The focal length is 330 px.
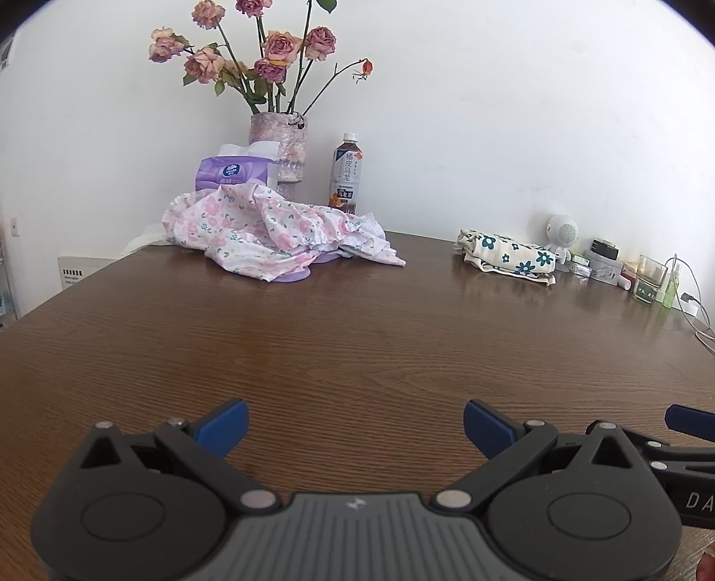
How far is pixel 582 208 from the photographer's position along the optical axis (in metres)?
0.677

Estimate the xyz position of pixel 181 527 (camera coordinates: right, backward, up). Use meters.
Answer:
(-0.032, -0.046, -0.037)

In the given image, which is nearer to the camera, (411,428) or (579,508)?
(579,508)

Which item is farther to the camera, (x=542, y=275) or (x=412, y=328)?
(x=542, y=275)

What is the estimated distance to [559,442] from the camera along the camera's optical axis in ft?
0.272

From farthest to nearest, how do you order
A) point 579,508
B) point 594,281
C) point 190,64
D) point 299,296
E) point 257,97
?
point 594,281, point 257,97, point 190,64, point 299,296, point 579,508

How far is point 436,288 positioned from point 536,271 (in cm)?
24.7

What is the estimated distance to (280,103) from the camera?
55.1 cm

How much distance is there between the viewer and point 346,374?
0.226 metres

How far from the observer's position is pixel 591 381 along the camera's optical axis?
248mm

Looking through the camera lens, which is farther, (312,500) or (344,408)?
(344,408)

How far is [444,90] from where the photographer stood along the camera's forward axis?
598mm

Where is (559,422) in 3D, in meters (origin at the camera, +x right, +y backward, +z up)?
(0.144, -0.197, -0.070)

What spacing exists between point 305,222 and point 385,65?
504mm

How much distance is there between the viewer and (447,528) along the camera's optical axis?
0.050 metres

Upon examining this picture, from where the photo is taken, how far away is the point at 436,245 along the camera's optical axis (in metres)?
0.667

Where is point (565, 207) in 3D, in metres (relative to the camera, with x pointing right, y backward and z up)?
(0.530, -0.683, 0.293)

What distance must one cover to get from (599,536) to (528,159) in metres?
0.830

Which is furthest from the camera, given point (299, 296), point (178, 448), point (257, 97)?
point (257, 97)

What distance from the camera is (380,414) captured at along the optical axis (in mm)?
193

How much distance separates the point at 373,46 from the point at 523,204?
1.706 ft

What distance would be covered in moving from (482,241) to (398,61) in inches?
18.73

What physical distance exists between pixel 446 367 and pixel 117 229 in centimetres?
102.2
